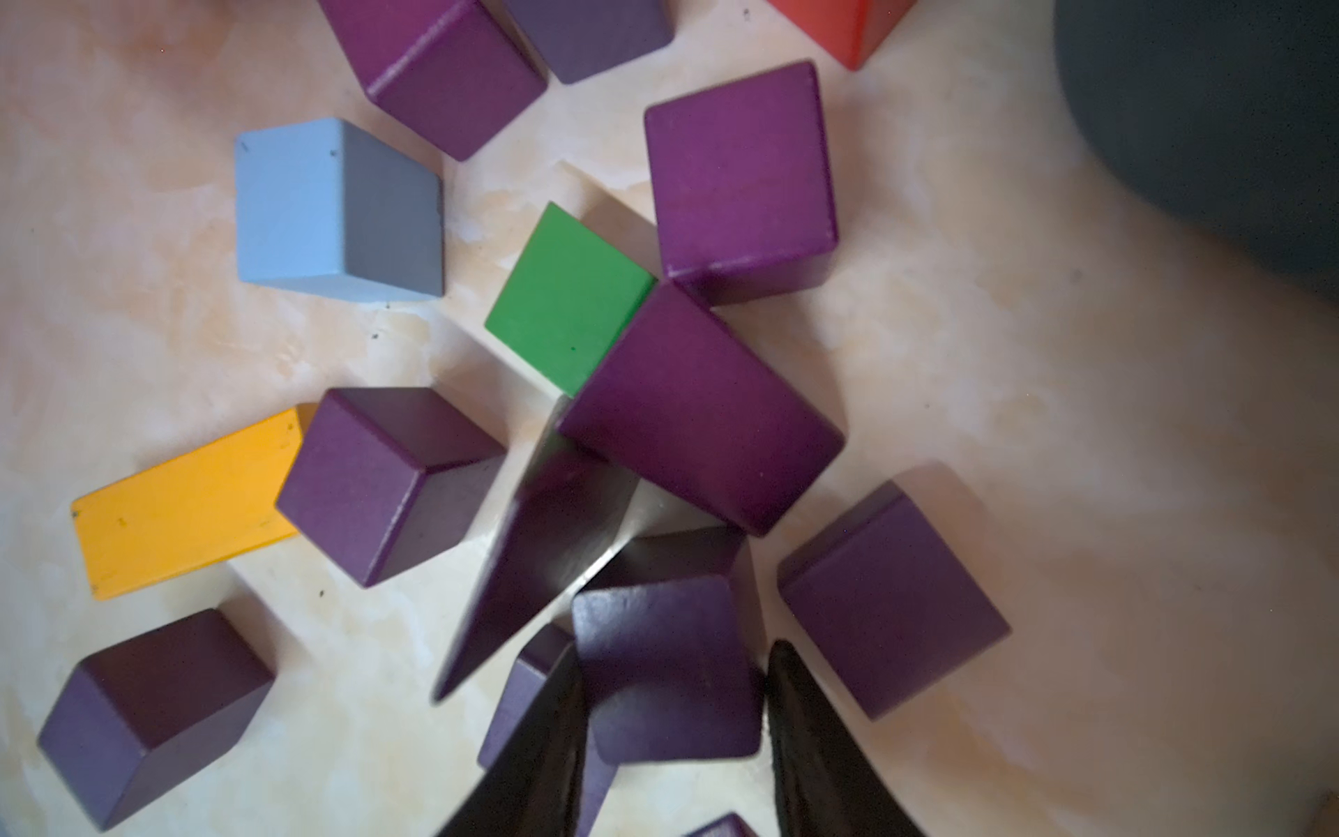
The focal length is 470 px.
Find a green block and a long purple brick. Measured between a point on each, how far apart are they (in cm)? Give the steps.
Green block: at (574, 291), depth ≈ 10.0 cm
Long purple brick: at (890, 605), depth ≈ 8.7 cm
Gap in the image plane ≈ 8.4 cm
Depth gap = 10.0 - 8.7 = 1.3 cm
Total distance = √(gap in the image plane² + depth gap²) = √(8.4² + 1.3²) = 8.5 cm
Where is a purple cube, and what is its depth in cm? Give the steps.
Position in the image: (736, 141)
Edges: (654, 199), (830, 173)
Size in the image = √((830 - 654)² + (199 - 173)²) = 178 px
Actual size ≈ 2.9 cm
Distance = focal length × actual size / size in the image = 470 × 2.9 / 178 = 7.7 cm
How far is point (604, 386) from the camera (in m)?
0.072
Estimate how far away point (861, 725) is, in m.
0.104
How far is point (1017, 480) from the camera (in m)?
0.095
